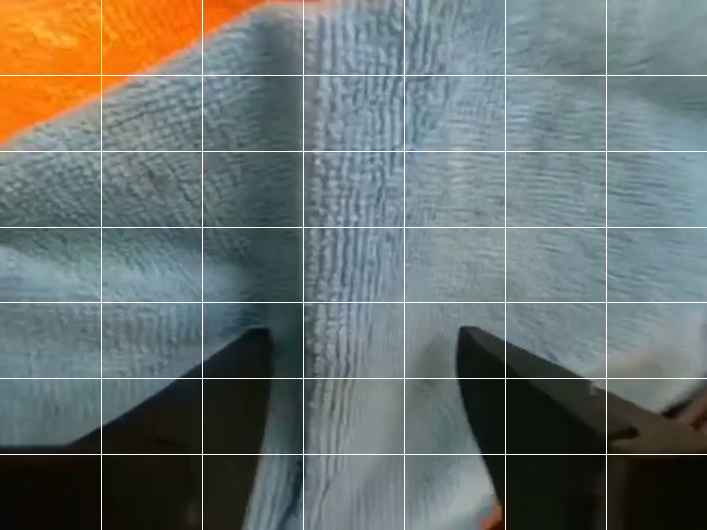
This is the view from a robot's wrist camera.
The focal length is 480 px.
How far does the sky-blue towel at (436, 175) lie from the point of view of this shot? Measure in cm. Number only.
10.0

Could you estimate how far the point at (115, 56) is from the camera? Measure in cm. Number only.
8.8

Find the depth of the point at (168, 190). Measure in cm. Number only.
8.5

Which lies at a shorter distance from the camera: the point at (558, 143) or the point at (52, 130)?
point at (52, 130)

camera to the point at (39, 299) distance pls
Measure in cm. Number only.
8.3

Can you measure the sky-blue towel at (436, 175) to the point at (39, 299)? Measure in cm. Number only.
8.0

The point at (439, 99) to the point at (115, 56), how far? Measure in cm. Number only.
6.2

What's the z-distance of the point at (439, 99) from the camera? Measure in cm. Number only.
9.2

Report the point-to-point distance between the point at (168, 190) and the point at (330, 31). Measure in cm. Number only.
3.9

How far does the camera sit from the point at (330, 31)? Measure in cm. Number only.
7.8

